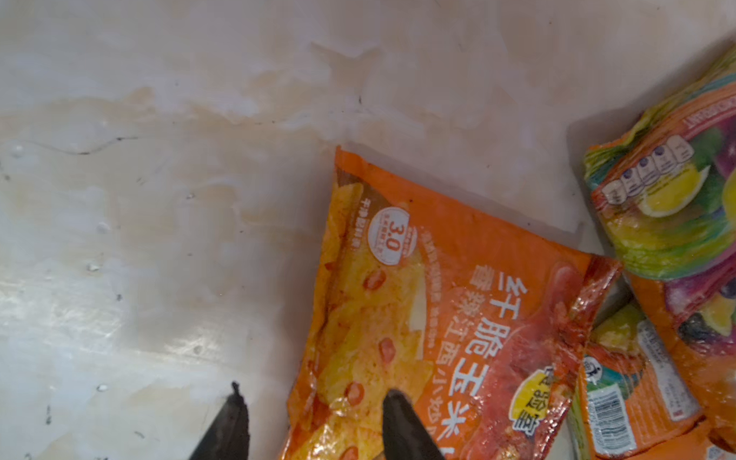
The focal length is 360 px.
At what distance from the camera does the orange packet at column 427, row 301 appear? approximately 14.4 centimeters
At what distance from the camera does the surface at column 716, row 120 appear? approximately 18.9 centimeters
At what distance from the camera does the surface at column 421, row 76 appear? approximately 14.2 centimeters
At what distance from the camera does the surface at column 534, row 421 appear? approximately 18.3 centimeters
At what distance from the camera does the surface at column 579, row 25 appear? approximately 17.2 centimeters
At what distance from the camera does the surface at column 107, row 287 appear? approximately 10.7 centimeters
What is the Euclidean distance between the orange packet at column 427, row 301 and the surface at column 630, row 441? approximately 14.6 centimeters
Please report the distance between the lens and the surface at column 240, row 282. approximately 12.7 centimeters
